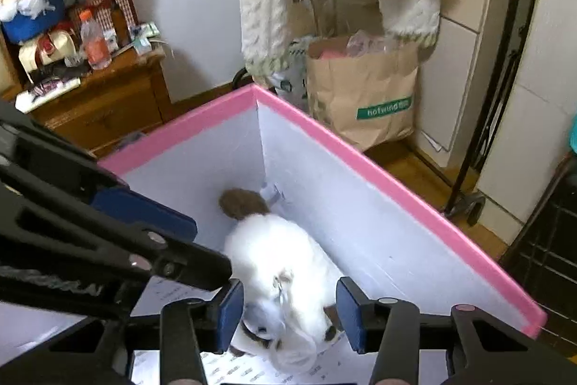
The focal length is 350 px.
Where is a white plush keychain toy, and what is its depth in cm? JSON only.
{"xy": [288, 277], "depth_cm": 17.7}
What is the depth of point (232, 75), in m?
1.46
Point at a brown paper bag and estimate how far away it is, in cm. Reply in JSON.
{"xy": [364, 98], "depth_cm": 92.2}
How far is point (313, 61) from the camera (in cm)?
89.1
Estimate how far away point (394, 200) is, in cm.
16.3
